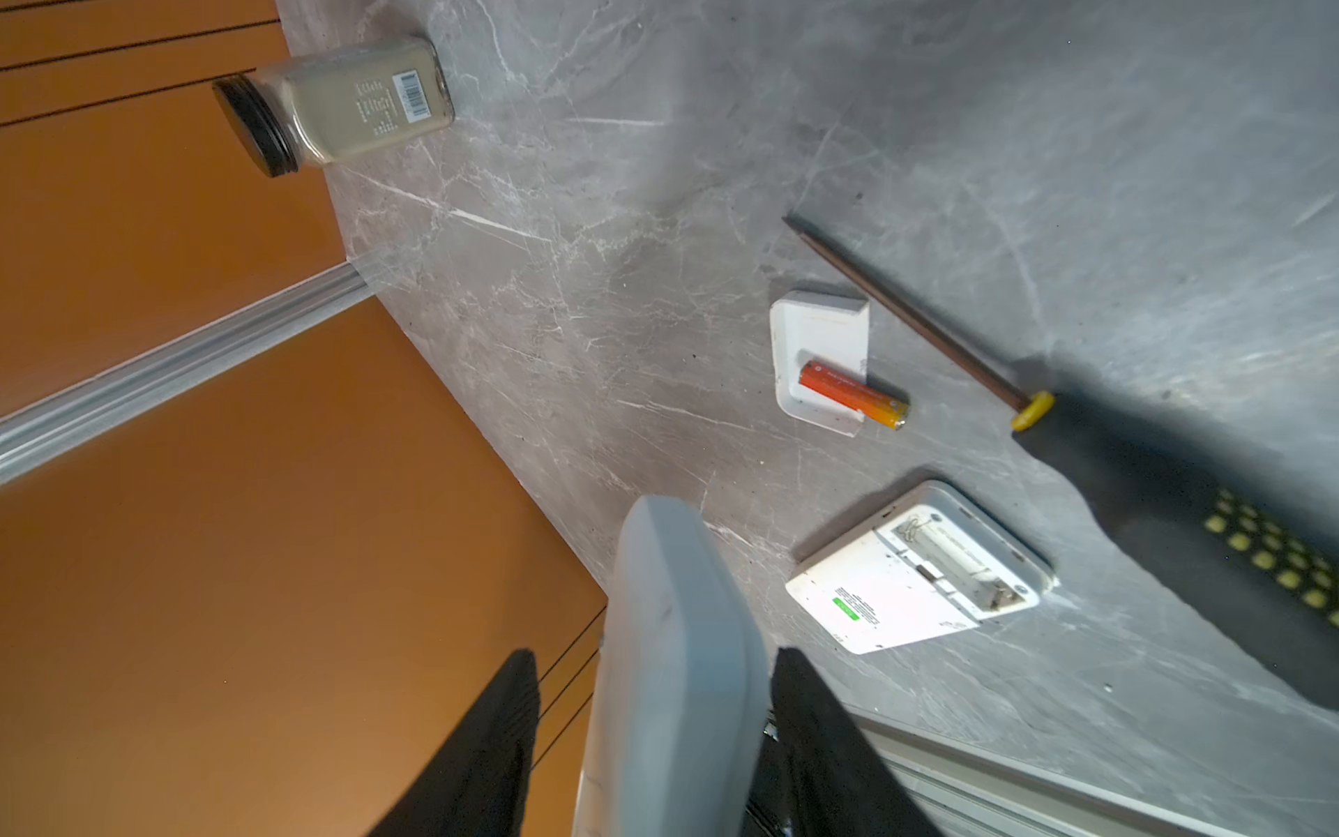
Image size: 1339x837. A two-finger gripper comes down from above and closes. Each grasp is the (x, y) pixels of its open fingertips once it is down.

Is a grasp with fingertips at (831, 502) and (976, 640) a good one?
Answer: Yes

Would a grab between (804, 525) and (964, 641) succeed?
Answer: Yes

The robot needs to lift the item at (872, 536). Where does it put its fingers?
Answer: [[829, 515], [960, 635]]

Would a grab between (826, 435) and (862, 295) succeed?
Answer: No

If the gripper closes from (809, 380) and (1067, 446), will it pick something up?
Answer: No

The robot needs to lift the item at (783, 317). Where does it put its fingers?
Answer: [[752, 296], [928, 441]]

